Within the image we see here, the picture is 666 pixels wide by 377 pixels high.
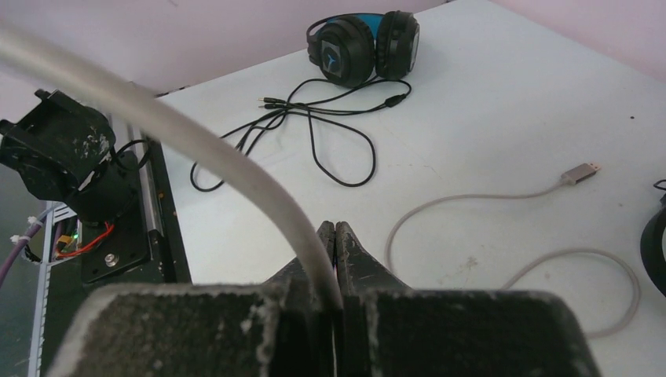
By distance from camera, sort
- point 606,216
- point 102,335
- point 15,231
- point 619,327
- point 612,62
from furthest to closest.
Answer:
point 612,62
point 15,231
point 606,216
point 619,327
point 102,335

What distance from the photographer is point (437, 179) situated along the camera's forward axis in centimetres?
41.7

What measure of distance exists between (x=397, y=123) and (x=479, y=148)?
11.7 centimetres

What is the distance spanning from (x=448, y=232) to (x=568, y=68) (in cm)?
38.6

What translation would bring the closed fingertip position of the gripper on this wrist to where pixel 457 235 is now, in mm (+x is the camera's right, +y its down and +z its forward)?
(132, 32, 217)

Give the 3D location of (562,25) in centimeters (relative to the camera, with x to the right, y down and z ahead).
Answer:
(40.6, -29.3, 59.9)

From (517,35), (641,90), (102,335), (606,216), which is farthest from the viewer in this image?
(517,35)

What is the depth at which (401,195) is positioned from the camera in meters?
0.406

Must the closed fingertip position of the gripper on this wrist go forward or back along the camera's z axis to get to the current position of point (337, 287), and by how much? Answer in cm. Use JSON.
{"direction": "back", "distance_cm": 6.9}

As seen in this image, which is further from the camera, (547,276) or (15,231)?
(15,231)

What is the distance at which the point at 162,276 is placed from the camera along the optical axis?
1.184 feet

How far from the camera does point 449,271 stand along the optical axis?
0.341 metres

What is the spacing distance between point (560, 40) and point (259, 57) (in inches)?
22.28

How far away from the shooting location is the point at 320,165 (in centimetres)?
43.6

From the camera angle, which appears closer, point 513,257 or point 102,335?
point 102,335

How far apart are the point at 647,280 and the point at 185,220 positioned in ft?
1.610

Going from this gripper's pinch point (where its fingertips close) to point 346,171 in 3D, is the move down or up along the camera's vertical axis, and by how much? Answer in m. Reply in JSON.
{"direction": "up", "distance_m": 0.040}

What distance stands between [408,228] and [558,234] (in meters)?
0.158

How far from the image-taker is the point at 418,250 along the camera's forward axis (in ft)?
1.178

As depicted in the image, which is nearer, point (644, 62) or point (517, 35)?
point (644, 62)

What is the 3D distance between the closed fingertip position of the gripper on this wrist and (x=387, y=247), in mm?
223

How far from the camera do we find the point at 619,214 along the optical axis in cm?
36.5

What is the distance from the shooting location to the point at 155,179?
1.519 feet

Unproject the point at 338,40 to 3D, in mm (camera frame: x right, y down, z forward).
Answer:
(4, -210, 477)

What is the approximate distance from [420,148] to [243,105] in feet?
0.950

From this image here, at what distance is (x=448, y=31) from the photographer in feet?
2.120

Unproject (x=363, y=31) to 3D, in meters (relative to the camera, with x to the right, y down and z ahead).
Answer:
(0.039, -0.223, 0.478)
